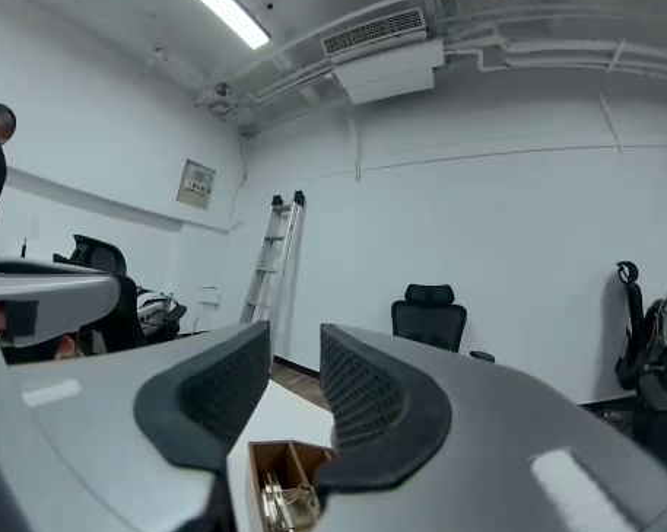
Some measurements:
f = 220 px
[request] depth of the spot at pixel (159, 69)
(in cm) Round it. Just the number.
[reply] 522
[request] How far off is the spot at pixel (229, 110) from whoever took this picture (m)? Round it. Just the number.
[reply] 8.37
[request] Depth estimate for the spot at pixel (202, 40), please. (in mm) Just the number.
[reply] 4763
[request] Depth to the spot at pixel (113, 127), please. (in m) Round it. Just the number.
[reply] 4.64
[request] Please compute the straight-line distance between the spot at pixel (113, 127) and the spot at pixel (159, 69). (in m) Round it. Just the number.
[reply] 3.50
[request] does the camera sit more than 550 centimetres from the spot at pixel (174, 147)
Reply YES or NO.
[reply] YES.
